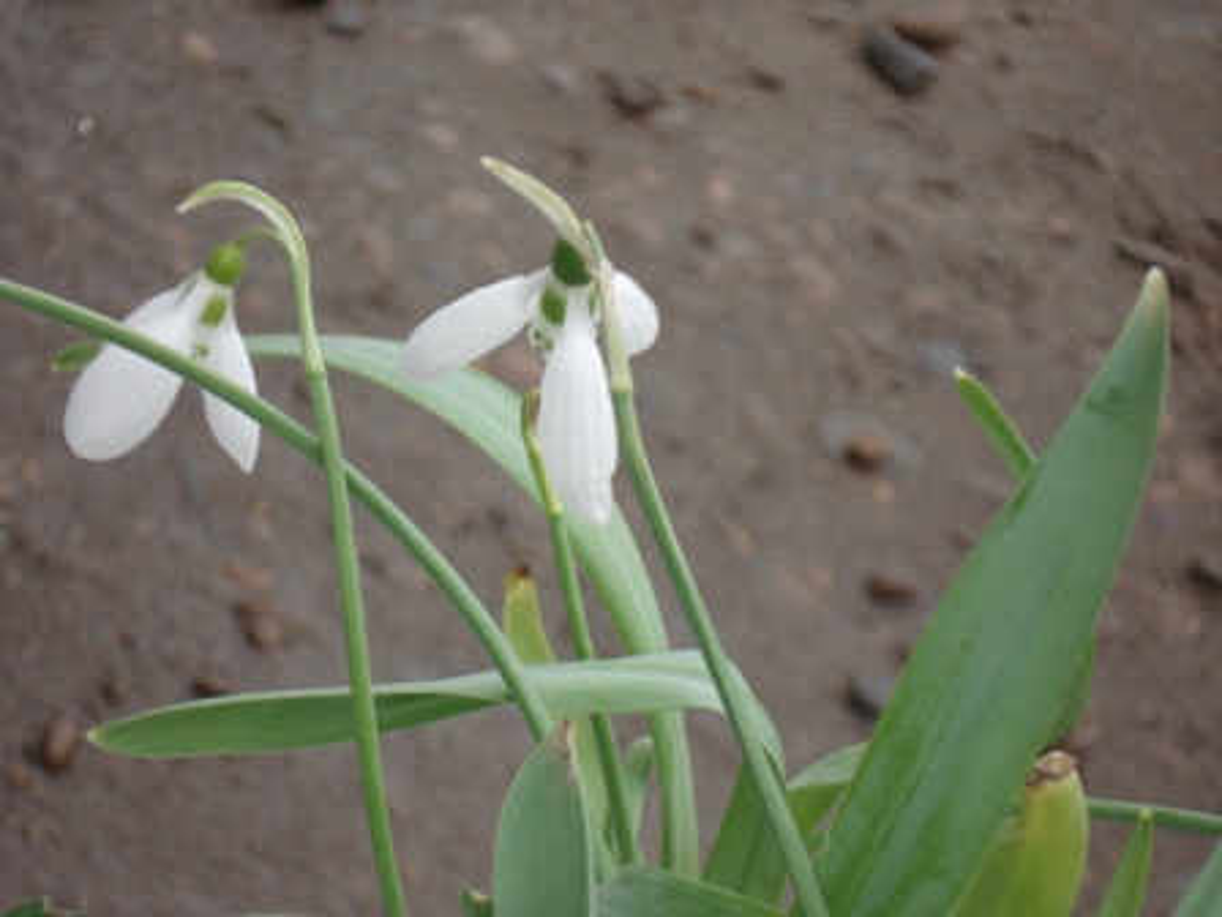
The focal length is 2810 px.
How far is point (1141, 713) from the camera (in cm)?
41.7
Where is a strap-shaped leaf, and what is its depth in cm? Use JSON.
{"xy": [413, 705], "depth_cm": 28.5}
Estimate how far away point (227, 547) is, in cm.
42.4
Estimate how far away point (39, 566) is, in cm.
41.7
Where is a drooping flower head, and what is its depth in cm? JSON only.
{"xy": [563, 350], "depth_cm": 24.7}
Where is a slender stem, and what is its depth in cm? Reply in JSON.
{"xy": [582, 631], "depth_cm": 29.0}
